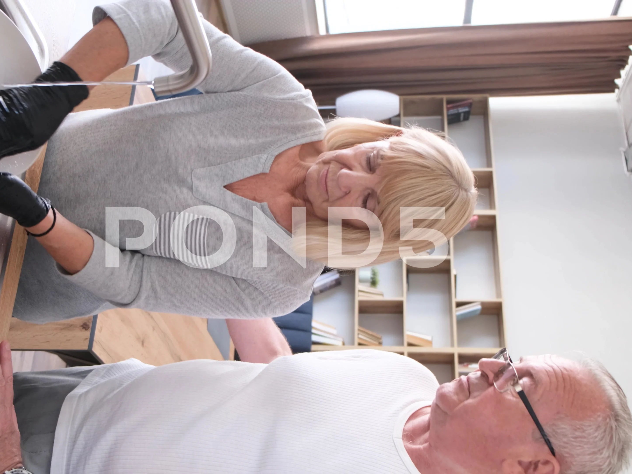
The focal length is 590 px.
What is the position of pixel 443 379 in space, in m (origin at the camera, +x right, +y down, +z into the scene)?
(0.69, 0.78, 3.28)

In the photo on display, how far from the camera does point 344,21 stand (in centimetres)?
391

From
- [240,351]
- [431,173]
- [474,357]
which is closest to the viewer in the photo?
[431,173]

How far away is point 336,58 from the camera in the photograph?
355 centimetres

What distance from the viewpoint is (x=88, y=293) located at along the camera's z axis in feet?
3.58

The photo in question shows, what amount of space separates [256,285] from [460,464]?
19.1 inches

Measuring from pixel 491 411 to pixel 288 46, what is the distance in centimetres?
293

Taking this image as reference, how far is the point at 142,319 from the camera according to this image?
162 centimetres

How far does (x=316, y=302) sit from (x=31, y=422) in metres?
2.65

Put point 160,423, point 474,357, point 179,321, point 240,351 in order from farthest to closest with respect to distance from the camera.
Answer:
1. point 474,357
2. point 179,321
3. point 240,351
4. point 160,423

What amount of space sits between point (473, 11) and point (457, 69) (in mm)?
537

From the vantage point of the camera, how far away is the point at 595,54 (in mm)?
3447

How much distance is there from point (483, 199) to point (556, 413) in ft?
8.71

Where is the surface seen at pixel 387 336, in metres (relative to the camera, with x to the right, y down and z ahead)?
(0.41, 0.57, 3.43)

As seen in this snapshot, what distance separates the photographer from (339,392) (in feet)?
3.57

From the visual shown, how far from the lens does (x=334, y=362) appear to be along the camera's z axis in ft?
3.81

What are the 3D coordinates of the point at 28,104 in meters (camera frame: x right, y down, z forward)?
(-0.40, -0.18, 0.80)

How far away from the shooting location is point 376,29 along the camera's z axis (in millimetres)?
3867

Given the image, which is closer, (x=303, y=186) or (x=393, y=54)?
(x=303, y=186)

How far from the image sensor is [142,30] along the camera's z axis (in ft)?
3.29

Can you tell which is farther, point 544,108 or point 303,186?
point 544,108

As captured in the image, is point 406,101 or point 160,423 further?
point 406,101

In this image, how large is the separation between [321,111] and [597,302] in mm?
1947
